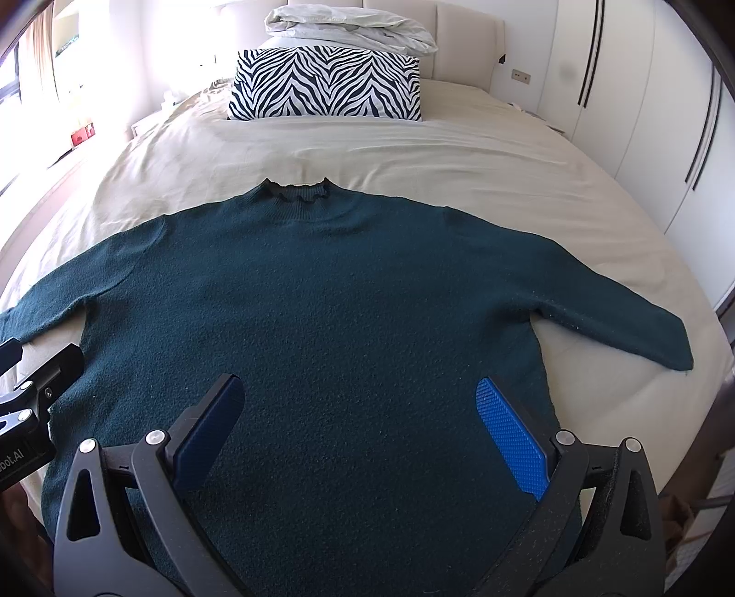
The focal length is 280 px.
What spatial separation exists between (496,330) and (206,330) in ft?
0.875

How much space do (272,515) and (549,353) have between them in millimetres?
275

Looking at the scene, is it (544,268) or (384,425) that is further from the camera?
(544,268)

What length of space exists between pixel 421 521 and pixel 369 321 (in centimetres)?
16.9

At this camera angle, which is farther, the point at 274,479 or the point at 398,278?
the point at 398,278

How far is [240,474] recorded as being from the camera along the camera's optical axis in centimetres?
15.8

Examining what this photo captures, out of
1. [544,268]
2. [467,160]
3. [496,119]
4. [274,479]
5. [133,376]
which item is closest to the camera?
[274,479]

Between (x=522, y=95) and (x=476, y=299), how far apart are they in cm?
206.9

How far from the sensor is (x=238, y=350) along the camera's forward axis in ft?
0.728

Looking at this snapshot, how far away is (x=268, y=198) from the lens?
0.359 meters

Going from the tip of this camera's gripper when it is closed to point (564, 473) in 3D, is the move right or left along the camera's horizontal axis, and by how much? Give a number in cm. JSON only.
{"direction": "right", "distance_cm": 5.1}

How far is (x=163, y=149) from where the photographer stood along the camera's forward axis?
0.560 meters

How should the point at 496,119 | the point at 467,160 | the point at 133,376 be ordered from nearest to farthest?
1. the point at 133,376
2. the point at 467,160
3. the point at 496,119

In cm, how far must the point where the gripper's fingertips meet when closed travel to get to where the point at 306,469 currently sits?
10.1

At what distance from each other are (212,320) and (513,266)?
0.323 metres

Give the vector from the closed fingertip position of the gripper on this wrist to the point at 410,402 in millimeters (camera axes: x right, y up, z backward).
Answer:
(36, -46, -73)

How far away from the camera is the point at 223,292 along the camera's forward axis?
0.260 metres

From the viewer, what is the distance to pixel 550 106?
4.346ft

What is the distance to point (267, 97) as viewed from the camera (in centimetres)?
64.0

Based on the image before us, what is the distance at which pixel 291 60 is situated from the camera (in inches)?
23.81

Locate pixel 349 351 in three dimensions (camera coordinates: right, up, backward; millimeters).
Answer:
(-9, -46, -227)

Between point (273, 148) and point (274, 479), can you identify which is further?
point (273, 148)

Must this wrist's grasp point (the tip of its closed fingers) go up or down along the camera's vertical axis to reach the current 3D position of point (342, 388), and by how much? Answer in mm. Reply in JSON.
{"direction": "down", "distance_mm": 35}

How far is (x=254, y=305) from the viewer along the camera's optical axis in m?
0.253

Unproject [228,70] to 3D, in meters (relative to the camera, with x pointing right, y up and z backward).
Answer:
(-0.851, 1.430, -1.242)

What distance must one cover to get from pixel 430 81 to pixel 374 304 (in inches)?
58.56

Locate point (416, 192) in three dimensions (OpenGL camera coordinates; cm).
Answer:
(8.1, 15.1, -39.6)
